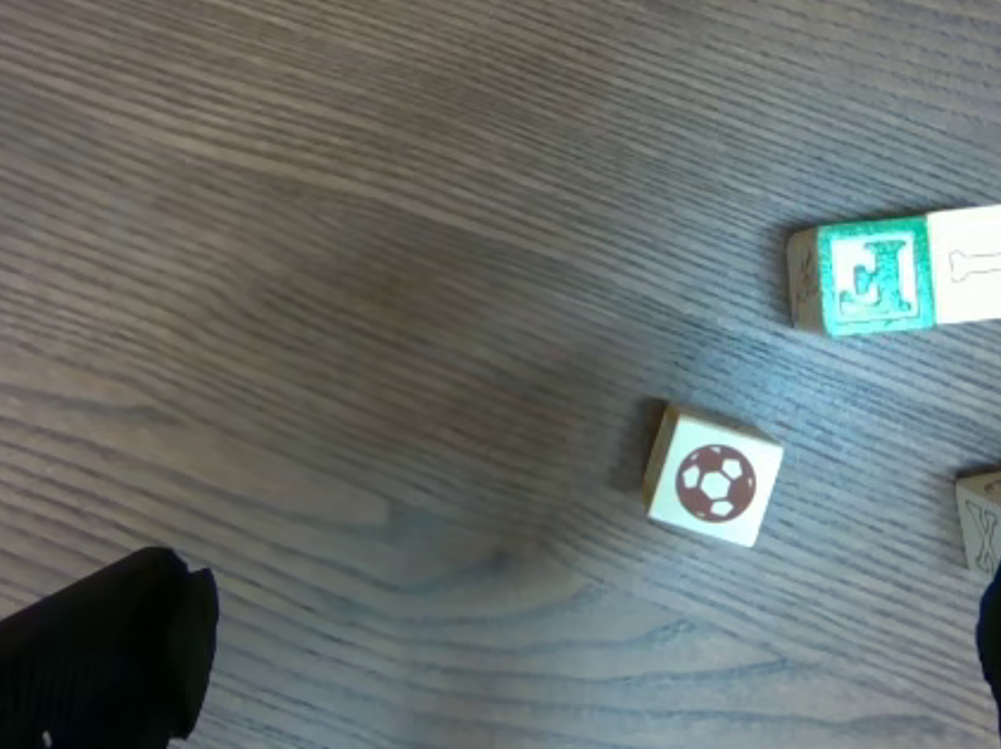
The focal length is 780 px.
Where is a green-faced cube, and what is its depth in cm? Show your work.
Location: (859, 262)
Edges: (855, 225), (864, 331)
Apparent span = sqrt((864 - 855)^2 + (331 - 225)^2) = 106 px
Physical span: about 2.9 cm
Depth = focal length * physical span / apparent span = 780 * 2.9 / 106 = 21.3 cm
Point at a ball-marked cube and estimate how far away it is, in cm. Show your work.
Location: (712, 476)
Edges: (695, 532), (726, 422)
Apparent span = sqrt((726 - 695)^2 + (532 - 422)^2) = 114 px
Physical span: about 3.1 cm
Depth = focal length * physical span / apparent span = 780 * 3.1 / 114 = 21.2 cm
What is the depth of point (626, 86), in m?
0.24
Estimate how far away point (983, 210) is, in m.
0.21
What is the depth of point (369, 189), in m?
0.24
